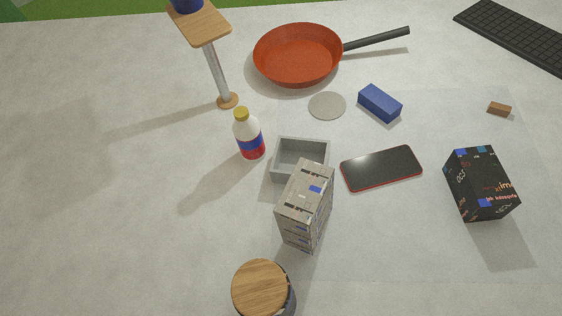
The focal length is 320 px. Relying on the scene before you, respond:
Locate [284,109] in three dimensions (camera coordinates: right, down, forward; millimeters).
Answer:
(9, -122, 797)

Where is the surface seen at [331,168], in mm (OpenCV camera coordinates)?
(81, 18, 509)

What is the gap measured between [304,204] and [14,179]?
74.4 centimetres

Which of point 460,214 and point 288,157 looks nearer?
point 460,214

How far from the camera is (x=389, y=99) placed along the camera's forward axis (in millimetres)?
732

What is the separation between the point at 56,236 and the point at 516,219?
3.028 ft

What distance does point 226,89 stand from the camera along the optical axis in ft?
2.576

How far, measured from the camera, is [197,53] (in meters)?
0.951

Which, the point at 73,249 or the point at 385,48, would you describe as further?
the point at 385,48

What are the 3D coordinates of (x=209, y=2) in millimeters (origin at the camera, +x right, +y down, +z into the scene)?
(-146, -317, 647)

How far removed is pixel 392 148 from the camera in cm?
69.2

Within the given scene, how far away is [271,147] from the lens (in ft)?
2.427

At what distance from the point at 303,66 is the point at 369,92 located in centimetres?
20.9

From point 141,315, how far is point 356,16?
94.0 cm

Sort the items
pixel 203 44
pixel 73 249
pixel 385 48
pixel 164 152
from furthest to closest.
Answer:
pixel 385 48 > pixel 164 152 > pixel 73 249 > pixel 203 44

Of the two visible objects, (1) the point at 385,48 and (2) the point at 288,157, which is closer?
(2) the point at 288,157

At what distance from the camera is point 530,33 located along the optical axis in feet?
2.687

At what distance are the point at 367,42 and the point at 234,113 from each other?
431 mm

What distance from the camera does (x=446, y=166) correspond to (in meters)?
0.638

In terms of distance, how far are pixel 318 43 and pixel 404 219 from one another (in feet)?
1.800

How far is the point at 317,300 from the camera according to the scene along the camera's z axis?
1.827ft

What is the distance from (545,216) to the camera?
58.9 cm

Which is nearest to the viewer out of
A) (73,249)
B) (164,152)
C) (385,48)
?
(73,249)
